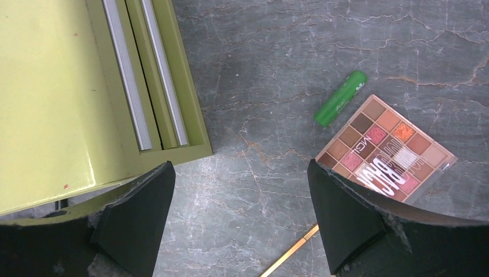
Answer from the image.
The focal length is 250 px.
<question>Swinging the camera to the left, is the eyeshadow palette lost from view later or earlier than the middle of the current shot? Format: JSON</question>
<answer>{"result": "earlier"}</answer>
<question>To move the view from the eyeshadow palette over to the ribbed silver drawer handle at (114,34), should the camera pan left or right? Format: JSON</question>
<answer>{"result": "left"}</answer>
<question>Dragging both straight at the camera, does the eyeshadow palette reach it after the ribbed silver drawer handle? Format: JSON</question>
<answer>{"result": "yes"}</answer>
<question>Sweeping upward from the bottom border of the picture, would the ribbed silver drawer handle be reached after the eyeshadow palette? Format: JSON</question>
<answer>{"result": "yes"}</answer>
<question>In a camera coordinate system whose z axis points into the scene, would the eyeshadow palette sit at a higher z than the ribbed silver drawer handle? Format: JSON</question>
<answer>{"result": "yes"}</answer>
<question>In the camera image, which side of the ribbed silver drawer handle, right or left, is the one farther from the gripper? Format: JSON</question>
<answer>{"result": "left"}</answer>
